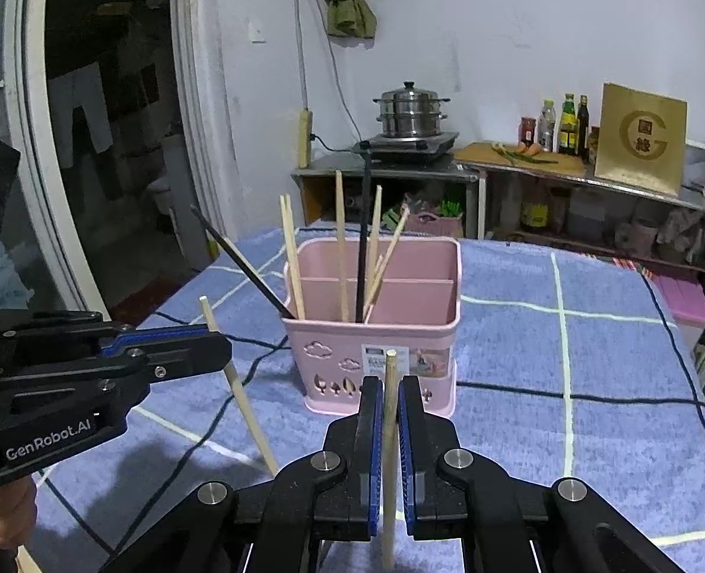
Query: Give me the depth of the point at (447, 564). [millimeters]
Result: Approximately 194 millimeters
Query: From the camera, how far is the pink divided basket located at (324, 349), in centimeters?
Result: Approximately 30.1 centimeters
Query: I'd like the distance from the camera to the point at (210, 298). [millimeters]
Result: Approximately 560 millimeters
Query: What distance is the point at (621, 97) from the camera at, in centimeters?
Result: Approximately 74.2 centimeters
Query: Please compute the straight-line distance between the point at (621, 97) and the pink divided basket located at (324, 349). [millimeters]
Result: Approximately 1096 millimeters
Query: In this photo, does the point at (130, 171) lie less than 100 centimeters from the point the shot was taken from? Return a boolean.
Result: False
